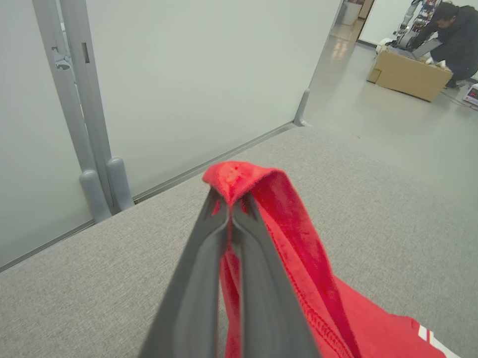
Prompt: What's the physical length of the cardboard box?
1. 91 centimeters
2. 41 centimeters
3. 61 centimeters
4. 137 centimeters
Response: 3

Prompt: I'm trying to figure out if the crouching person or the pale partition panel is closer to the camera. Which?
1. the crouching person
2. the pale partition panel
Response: 2

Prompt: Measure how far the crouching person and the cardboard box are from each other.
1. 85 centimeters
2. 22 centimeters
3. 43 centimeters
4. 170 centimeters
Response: 1

